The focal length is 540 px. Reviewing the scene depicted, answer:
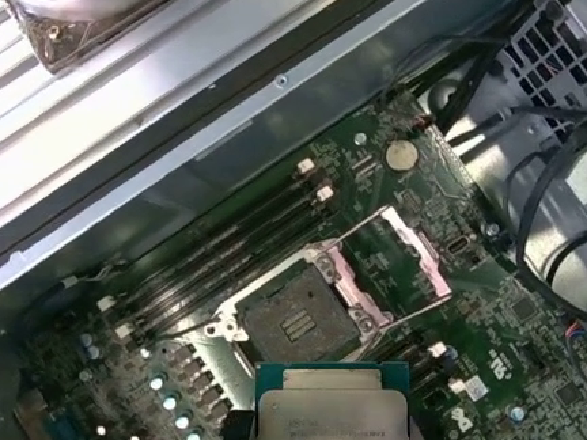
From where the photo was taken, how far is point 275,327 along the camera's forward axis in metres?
0.33

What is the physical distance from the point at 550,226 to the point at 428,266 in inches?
4.56

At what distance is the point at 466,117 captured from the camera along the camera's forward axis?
35.9cm

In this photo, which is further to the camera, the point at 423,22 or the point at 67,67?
the point at 67,67

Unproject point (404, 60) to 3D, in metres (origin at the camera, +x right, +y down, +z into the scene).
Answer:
(0.063, -0.090, 0.305)

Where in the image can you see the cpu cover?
[401,250]

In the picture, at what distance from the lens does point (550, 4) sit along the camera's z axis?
0.27 m

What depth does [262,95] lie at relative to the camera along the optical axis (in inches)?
7.73

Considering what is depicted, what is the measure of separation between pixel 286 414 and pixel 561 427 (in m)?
0.25

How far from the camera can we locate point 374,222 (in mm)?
339

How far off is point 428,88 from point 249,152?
0.480ft

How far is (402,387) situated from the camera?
0.16 metres

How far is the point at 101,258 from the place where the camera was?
310mm

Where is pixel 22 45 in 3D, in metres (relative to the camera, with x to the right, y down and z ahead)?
(-0.192, -0.124, 0.383)

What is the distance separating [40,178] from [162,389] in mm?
169

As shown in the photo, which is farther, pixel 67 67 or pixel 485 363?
pixel 67 67

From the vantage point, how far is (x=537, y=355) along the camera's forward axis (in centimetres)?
32.6

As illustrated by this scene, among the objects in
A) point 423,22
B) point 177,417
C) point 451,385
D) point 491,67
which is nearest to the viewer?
point 423,22
